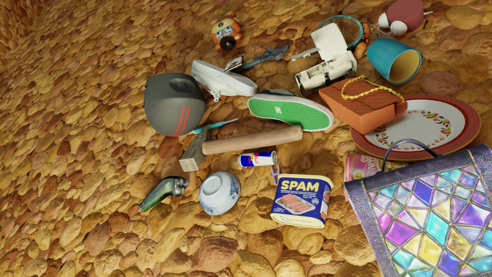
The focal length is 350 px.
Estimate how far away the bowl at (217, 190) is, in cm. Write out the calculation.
Opposite edges: (219, 171), (219, 214)
True span across the line of sight ≈ 10.5 cm
Apparent span = 214 − 171 = 43 px
Depth = focal length × true span / apparent span = 350 × 10.5 / 43 = 85.5 cm
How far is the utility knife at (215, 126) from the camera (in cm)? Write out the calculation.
Opposite edges: (192, 132), (238, 118)
True span across the line of sight ≈ 13.8 cm
Apparent span = √((238 − 192)² + (132 − 118)²) = 48 px
Depth = focal length × true span / apparent span = 350 × 13.8 / 48 = 100.6 cm
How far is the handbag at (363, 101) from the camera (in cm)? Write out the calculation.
Opposite edges: (318, 91), (407, 107)
True span across the line of sight ≈ 19.7 cm
Apparent span = √((407 − 318)² + (107 − 91)²) = 90 px
Depth = focal length × true span / apparent span = 350 × 19.7 / 90 = 76.6 cm
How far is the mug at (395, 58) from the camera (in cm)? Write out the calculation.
Opposite edges: (368, 48), (417, 73)
True span across the line of sight ≈ 12.6 cm
Apparent span = √((417 − 368)² + (73 − 48)²) = 55 px
Depth = focal length × true span / apparent span = 350 × 12.6 / 55 = 80.2 cm
